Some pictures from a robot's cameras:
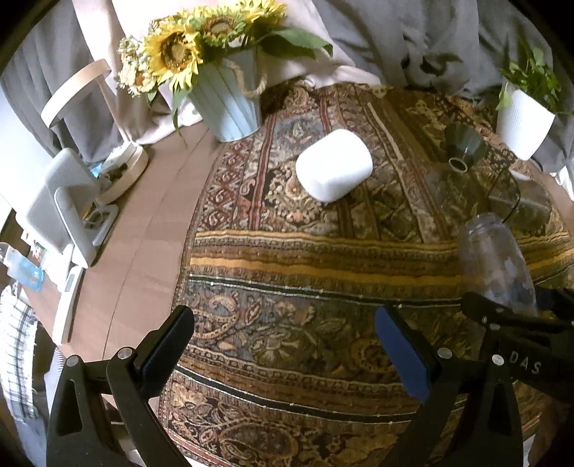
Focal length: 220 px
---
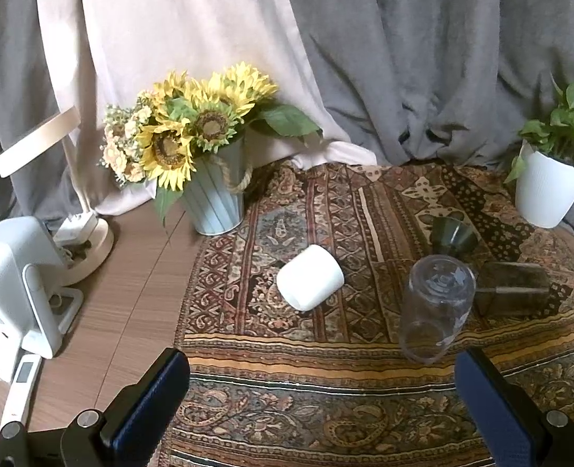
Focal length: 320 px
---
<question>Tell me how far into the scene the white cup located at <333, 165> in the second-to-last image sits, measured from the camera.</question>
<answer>Approx. 20.7 cm</answer>
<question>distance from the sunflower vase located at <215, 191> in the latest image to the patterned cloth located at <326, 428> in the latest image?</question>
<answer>Approx. 37.2 cm</answer>
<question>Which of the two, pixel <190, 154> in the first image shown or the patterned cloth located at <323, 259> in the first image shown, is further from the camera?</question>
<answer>Pixel <190, 154> in the first image shown</answer>
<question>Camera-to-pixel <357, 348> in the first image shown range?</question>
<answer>Approx. 16.2 cm</answer>
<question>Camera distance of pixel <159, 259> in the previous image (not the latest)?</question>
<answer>Approx. 25.7 cm</answer>
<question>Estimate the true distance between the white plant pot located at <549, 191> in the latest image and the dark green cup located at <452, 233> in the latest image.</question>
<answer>Approx. 22.5 cm</answer>
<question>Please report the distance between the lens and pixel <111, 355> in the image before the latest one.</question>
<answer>Approx. 19.5 cm</answer>
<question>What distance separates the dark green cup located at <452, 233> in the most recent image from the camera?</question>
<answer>Approx. 41.4 cm</answer>
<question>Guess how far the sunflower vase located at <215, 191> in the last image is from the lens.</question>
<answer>Approx. 49.9 cm</answer>
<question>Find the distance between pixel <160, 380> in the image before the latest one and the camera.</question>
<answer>Approx. 6.5 cm</answer>
